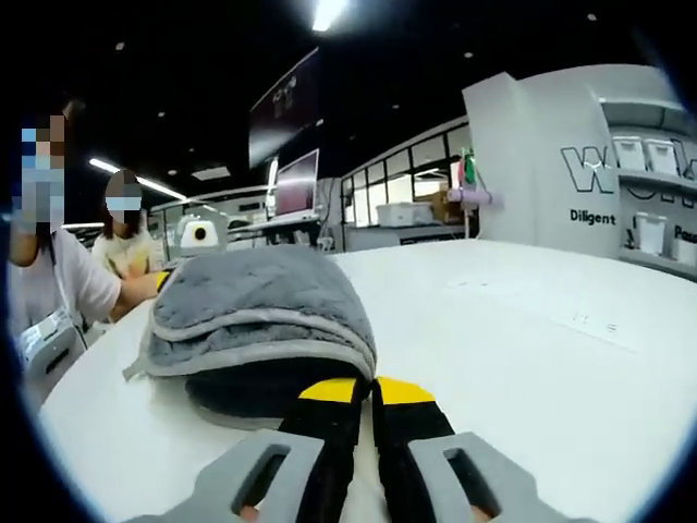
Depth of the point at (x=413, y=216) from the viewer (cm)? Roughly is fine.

228 cm

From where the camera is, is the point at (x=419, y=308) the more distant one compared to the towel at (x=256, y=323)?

Yes

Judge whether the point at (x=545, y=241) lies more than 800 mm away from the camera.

Yes

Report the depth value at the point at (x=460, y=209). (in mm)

2599 mm

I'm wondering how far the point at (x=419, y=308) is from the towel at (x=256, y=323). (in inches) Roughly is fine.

8 in

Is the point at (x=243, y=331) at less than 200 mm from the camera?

Yes

